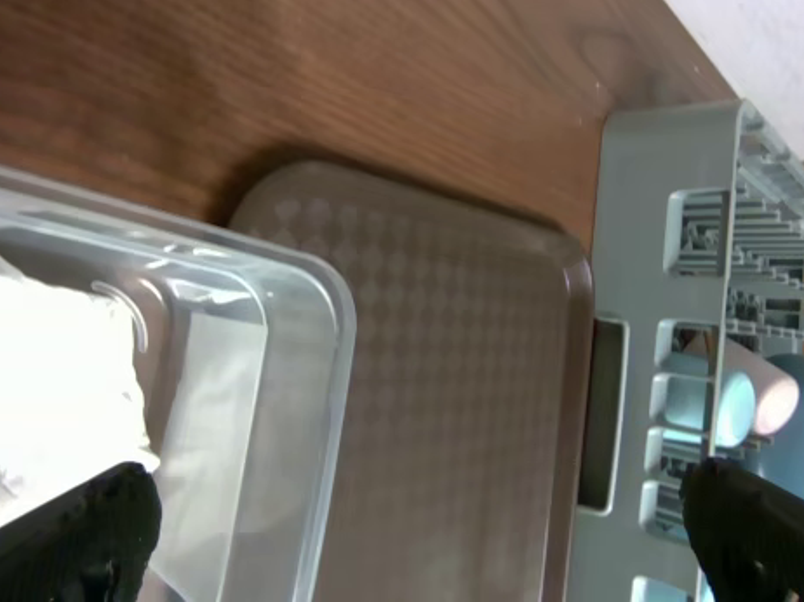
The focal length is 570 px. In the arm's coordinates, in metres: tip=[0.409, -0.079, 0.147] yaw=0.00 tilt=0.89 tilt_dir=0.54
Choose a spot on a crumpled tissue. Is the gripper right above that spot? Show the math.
Crumpled tissue: pixel (13, 376)
Going straight down, the gripper lands at: (118, 375)
Error right in the image ≈ -0.031 m
Error up in the image ≈ 0.005 m
Image right, in the arm's axes = (cos(yaw), sin(yaw)) = (cos(0.00), sin(0.00)) = (1.000, 0.000)
Image up, in the arm's axes = (-sin(yaw), cos(yaw)) = (0.000, 1.000)
Move = error right × image right + error up × image up = -0.031 × (1.000, 0.000) + 0.005 × (0.000, 1.000) = (-0.031, 0.005) m
Goal = tip + move = (0.409, -0.079) + (-0.031, 0.005) = (0.378, -0.074) m
Distance to move = √((-0.031)² + 0.005²) = 0.031 m
Lined up (within 0.02 m)? 0.031 ≥ 0.02, so no
